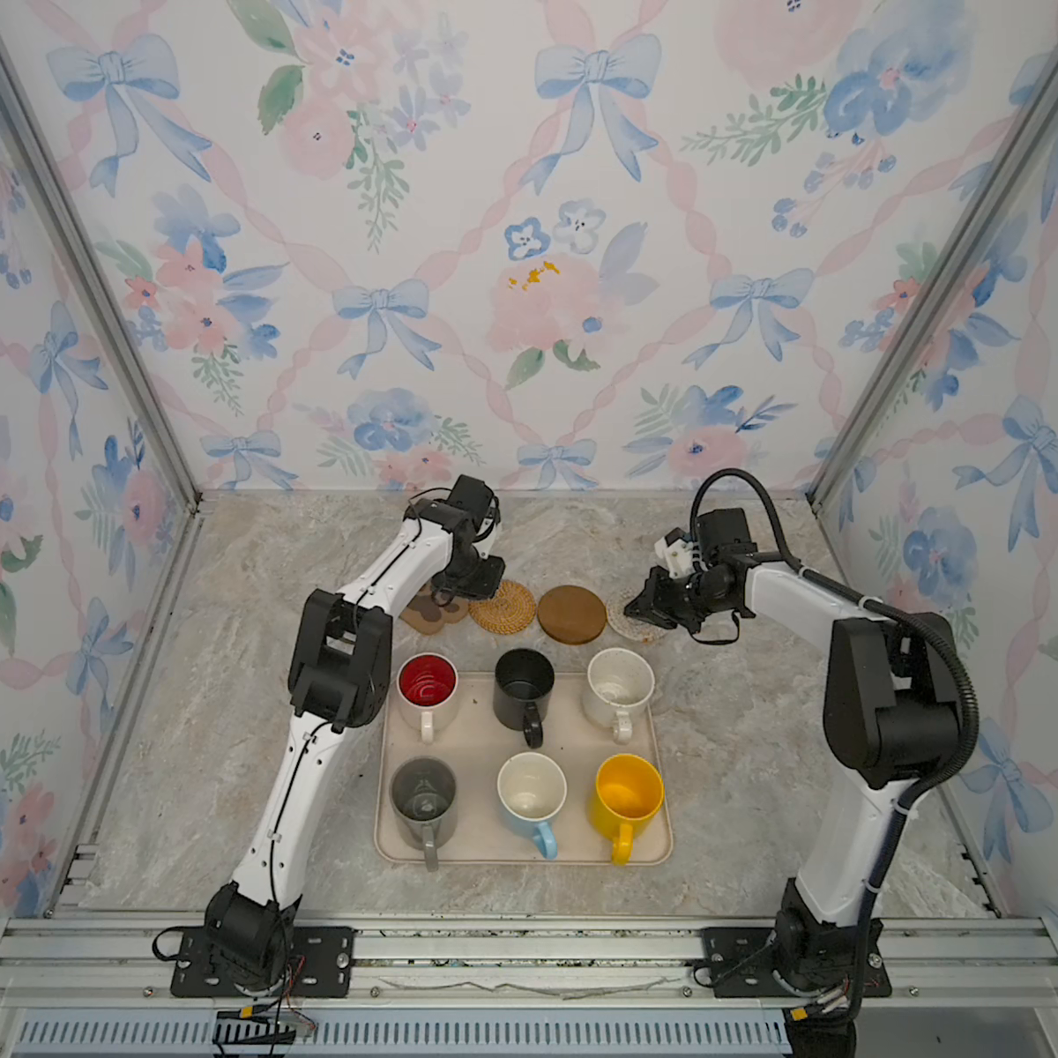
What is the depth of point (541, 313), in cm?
99.4
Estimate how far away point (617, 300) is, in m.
0.98
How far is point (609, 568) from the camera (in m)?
1.13
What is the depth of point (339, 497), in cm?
122.9
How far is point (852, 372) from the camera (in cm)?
106.2
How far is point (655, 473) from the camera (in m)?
1.23
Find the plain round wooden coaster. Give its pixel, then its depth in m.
(569, 614), 1.059 m
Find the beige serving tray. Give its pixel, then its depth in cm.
(474, 746), 92.4 cm
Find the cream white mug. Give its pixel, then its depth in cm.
(621, 685), 96.1 cm
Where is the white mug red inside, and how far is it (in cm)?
(427, 685), 95.3 cm
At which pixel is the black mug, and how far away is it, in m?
(523, 684), 0.963 m
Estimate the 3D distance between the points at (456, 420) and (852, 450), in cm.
68.7
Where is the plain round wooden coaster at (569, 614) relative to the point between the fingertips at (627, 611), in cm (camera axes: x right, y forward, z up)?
-7.8, 5.8, -1.0
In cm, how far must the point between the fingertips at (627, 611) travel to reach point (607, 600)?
8.0
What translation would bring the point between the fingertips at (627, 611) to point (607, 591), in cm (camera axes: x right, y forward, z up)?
-0.9, 9.5, 2.7
